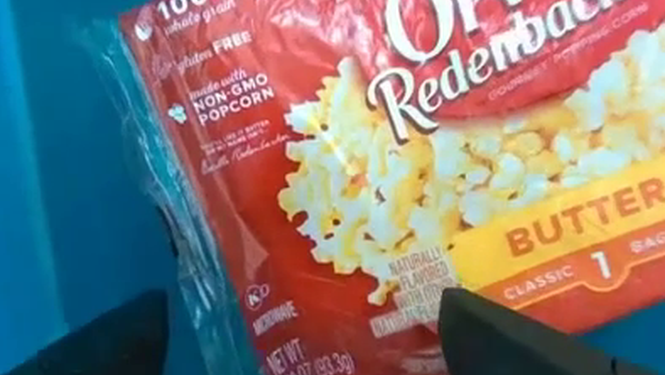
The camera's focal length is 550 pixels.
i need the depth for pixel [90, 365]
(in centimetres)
around 6.6 cm
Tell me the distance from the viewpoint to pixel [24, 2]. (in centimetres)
around 13.0 cm
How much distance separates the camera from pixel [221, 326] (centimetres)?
around 12.0 cm
